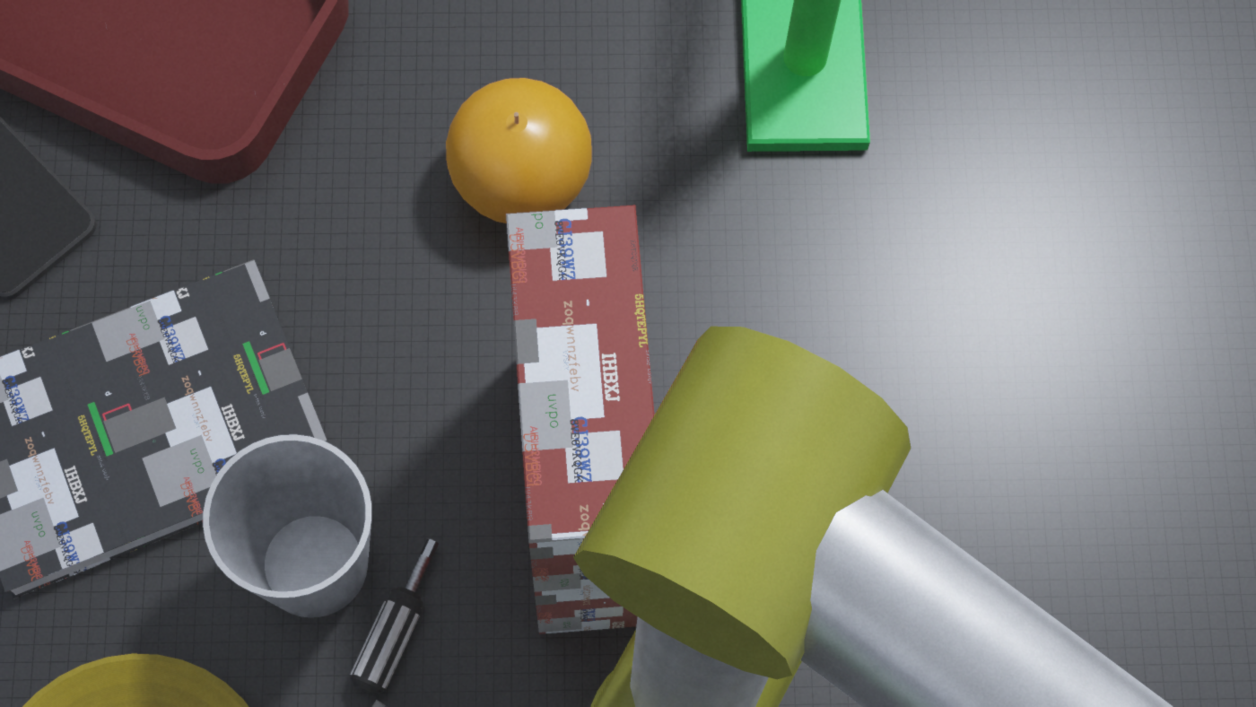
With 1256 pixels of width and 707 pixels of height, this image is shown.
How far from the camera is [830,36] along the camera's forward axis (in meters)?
1.199

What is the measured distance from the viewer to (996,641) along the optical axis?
0.618 meters

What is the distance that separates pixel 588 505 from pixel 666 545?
1.126 feet

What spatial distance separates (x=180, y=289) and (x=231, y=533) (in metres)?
0.169

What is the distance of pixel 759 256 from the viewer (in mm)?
1214

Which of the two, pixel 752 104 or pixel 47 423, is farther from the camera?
pixel 752 104

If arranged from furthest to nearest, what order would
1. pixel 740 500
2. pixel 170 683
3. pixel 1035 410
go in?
1. pixel 1035 410
2. pixel 170 683
3. pixel 740 500

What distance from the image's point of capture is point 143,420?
115.6 cm

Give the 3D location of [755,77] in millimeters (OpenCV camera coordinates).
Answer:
(76, -164, 1236)

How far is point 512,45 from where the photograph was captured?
125.7 centimetres

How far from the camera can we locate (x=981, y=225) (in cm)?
122.3

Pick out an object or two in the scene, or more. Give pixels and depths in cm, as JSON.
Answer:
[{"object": "screwdriver", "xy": [391, 630], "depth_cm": 111.7}, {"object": "box", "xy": [576, 391], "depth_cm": 96.6}]

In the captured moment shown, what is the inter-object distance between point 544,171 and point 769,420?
1.833 feet

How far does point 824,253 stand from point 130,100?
1.382ft

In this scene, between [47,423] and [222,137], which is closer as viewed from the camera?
[47,423]

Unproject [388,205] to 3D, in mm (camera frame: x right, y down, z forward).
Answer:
(-140, -87, 1221)

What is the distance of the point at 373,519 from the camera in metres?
1.158

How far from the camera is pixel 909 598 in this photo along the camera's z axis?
24.31 inches
